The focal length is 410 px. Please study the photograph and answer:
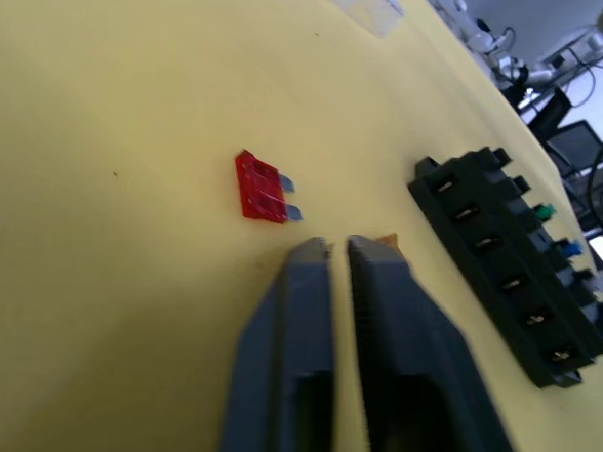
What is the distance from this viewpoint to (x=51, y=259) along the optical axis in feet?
0.229

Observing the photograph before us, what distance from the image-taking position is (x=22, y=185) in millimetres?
73

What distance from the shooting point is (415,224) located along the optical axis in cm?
17.5

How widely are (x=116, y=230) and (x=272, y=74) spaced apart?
9.7cm

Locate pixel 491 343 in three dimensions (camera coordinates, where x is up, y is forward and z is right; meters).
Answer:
(-0.048, 0.164, 0.077)

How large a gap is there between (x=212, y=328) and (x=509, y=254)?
139mm

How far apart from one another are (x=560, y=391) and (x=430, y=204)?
10.2 cm

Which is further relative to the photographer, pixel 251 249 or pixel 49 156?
pixel 251 249

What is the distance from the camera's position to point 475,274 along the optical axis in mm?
178

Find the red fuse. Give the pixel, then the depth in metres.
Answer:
(262,188), 0.107 metres

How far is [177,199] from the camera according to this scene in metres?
0.093

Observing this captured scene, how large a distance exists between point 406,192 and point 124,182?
0.436 feet

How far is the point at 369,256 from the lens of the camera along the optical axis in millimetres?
86

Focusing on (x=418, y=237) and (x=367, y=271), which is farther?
(x=418, y=237)

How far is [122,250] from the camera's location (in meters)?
0.078

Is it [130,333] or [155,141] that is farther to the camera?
[155,141]

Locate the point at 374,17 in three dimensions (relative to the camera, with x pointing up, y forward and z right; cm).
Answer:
(14.2, 27.0, 5.0)

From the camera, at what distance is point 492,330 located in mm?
170
